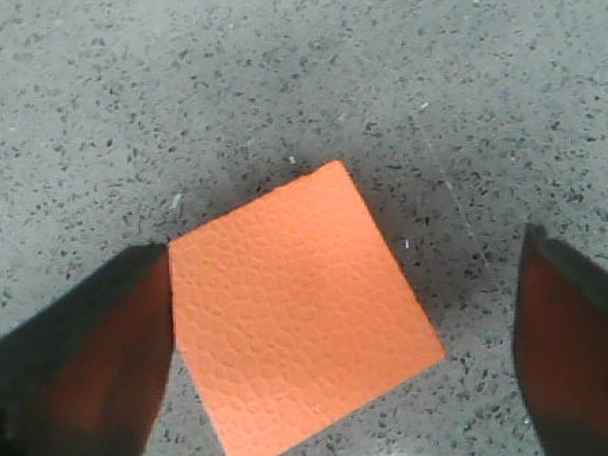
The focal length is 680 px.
(1) Would you say the orange cube is wider than 4 centimetres?
a: No
b: Yes
Solution: b
(2) Compute the depth of the orange cube in camera coordinates.
a: 17.4 centimetres
b: 9.3 centimetres
Solution: a
